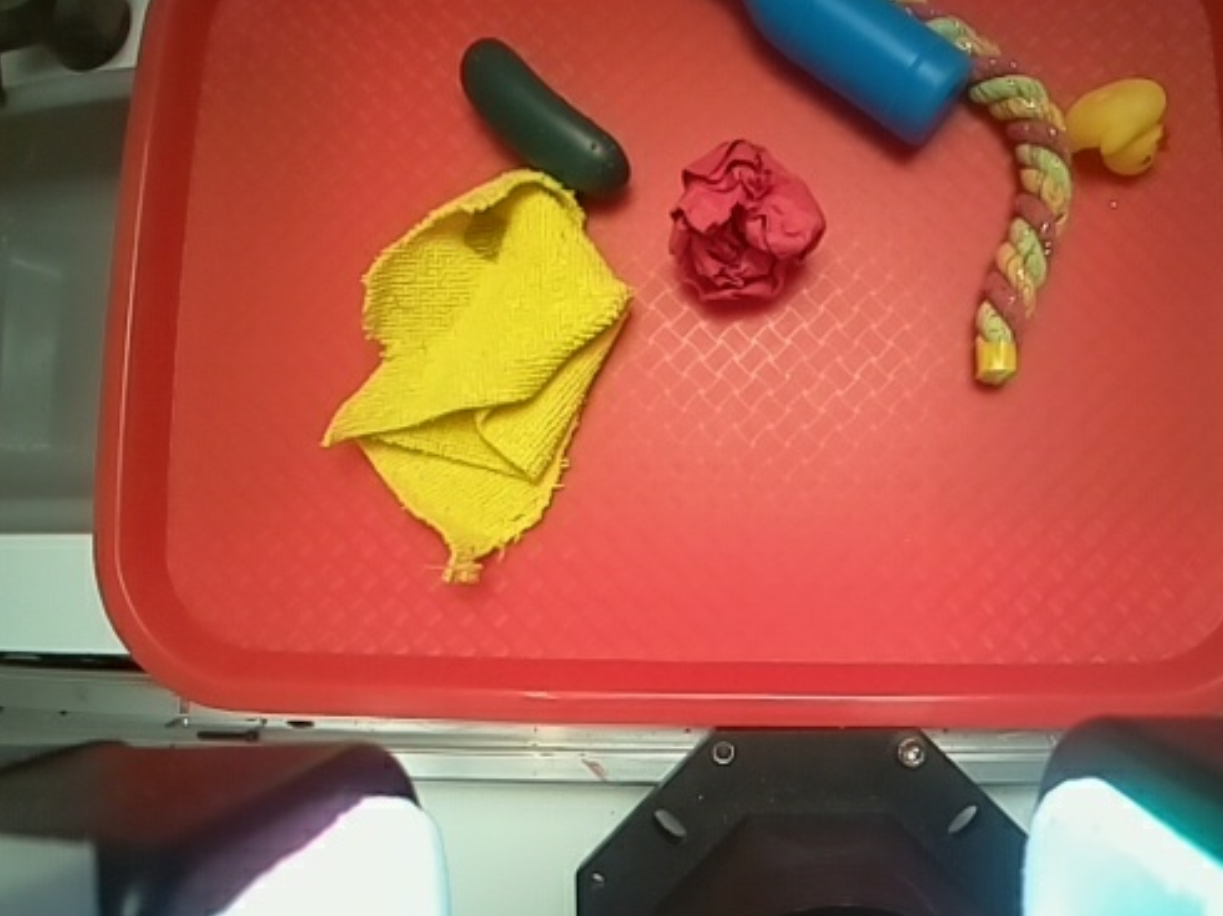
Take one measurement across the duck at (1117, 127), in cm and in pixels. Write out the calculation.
True size ≈ 3.0 cm
Endpoints: (1067, 127), (1161, 127)
Size in pixels = 1161 - 1067 = 94 px
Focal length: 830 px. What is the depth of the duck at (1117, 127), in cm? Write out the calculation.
Distance = focal length * true size / size in pixels = 830 * 3.0 / 94 = 26.5 cm
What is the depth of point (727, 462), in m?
0.27
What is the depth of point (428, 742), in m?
0.26
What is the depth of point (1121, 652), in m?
0.26
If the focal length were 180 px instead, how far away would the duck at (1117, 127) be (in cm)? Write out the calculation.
Distance = focal length * true size / size in pixels = 180 * 3.0 / 94 = 5.7 cm
